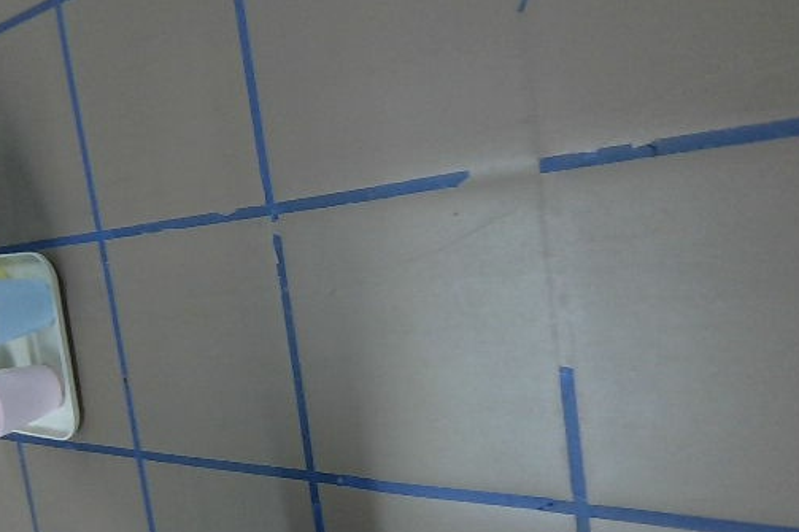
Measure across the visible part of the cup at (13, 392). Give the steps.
True size: about 6.8 cm
Endpoints: (10, 368), (18, 430)
Apparent size = sqrt((18 - 10)^2 + (430 - 368)^2) = 63 px
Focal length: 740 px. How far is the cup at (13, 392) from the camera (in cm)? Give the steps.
Depth = focal length * true size / apparent size = 740 * 6.8 / 63 = 79.9 cm
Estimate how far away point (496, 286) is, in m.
0.521
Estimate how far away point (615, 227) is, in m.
0.467
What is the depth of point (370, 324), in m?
0.591
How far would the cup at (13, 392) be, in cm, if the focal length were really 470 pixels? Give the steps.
Depth = focal length * true size / apparent size = 470 * 6.8 / 63 = 50.7 cm
